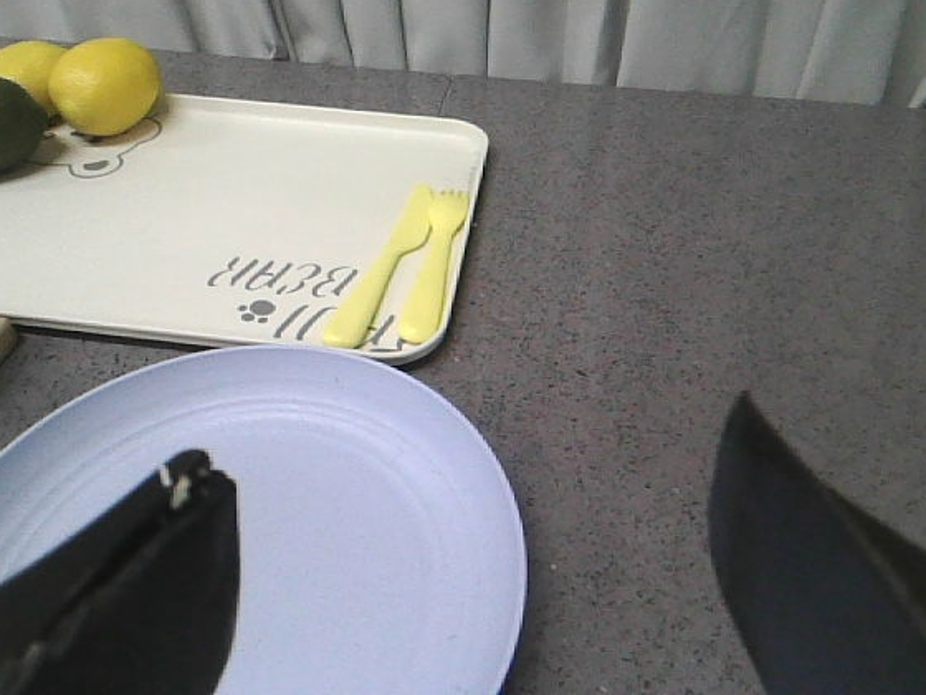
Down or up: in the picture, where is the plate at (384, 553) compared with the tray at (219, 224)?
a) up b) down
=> b)
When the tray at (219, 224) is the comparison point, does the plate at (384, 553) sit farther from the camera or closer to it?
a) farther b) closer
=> b)
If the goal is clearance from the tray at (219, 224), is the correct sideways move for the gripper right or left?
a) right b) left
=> a)
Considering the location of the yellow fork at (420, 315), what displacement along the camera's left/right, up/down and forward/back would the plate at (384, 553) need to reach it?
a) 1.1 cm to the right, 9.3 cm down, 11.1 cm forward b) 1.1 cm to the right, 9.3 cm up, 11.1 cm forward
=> b)
